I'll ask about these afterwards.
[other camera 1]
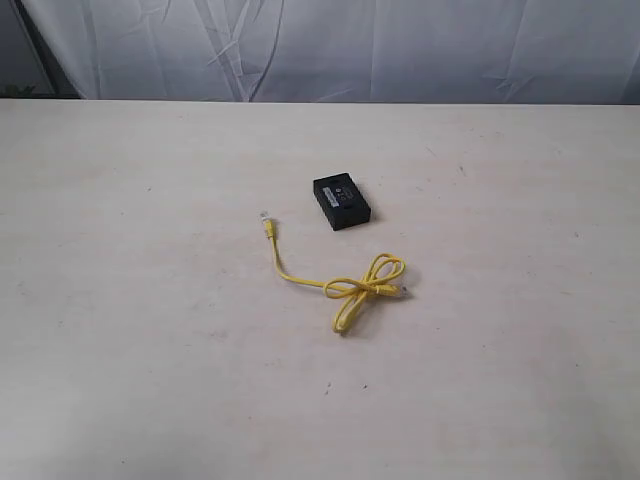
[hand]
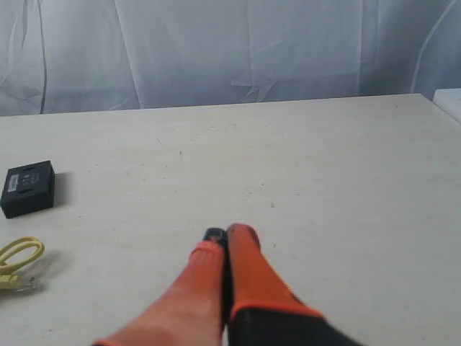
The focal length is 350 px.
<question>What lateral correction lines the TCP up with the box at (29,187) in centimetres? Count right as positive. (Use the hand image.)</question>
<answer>-24</answer>
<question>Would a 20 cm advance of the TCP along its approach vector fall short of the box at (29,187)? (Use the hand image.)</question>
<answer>Yes</answer>
